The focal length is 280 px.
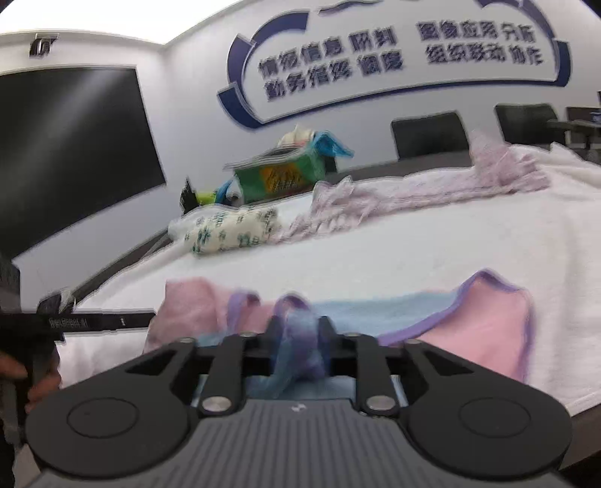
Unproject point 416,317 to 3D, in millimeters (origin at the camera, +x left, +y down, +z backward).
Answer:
(-90, 49, -202)

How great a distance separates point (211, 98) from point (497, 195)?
3.01 m

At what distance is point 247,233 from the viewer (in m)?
0.47

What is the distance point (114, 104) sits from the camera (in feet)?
6.28

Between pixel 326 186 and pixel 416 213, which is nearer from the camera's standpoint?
pixel 416 213

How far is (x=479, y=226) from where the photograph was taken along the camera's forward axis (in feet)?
1.03

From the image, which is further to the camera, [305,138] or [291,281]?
[305,138]

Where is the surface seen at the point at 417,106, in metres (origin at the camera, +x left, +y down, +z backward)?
(-1.081, -1.364, -2.174)

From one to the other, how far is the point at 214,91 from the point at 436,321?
314.3cm

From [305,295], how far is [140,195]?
2.50m

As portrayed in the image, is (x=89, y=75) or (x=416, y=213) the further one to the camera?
(x=89, y=75)

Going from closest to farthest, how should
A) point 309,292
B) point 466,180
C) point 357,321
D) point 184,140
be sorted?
point 357,321 → point 309,292 → point 466,180 → point 184,140

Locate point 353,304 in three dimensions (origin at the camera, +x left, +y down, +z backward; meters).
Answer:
(-0.046, 0.043, -0.237)

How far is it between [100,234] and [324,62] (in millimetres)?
2481

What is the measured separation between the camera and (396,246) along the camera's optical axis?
33.6cm

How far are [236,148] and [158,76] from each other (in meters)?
1.33

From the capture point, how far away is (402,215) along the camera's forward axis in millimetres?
427

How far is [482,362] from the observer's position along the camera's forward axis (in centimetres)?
14.1

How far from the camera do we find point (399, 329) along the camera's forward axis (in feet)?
0.63

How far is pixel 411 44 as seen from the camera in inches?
74.72

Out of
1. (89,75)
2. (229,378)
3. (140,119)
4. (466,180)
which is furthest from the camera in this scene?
(140,119)

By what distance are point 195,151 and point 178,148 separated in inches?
8.73

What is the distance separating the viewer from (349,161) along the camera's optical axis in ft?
8.32
